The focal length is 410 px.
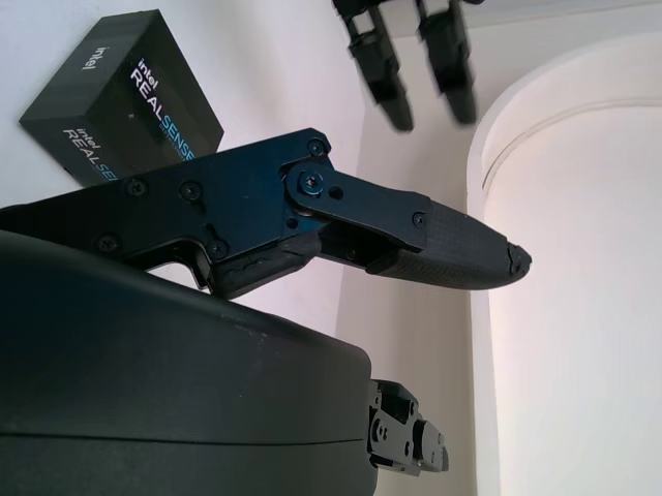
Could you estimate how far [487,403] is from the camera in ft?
1.625

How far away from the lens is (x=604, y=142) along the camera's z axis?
29.92 inches

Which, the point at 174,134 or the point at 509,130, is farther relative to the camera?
the point at 509,130

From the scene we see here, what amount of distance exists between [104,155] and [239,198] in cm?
15.6

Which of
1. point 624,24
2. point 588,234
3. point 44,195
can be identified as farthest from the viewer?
point 624,24

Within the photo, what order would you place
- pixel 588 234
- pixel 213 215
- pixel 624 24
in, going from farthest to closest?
pixel 624 24 > pixel 588 234 > pixel 213 215

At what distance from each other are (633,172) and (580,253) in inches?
7.76

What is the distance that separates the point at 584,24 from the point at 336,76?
26.09 inches

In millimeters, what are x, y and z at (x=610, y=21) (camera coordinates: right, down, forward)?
(616, -518, 914)

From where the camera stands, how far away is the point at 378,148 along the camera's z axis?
90.1 cm

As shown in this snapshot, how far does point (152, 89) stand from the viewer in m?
0.222

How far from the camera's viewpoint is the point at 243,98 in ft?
1.297

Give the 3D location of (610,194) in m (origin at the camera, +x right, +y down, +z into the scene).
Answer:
(0.472, -0.095, 0.701)

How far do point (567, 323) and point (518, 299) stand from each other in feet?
0.251

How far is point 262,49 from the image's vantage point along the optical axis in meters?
0.430

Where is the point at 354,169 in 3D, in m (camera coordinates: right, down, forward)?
(0.030, -0.164, 0.843)

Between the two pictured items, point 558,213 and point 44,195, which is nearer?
point 44,195

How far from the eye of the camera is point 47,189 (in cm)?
20.6

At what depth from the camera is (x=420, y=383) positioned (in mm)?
615

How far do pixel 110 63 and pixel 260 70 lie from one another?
0.247m

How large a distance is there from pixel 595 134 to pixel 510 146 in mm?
152

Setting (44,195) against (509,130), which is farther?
(509,130)

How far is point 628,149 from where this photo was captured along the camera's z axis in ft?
2.417
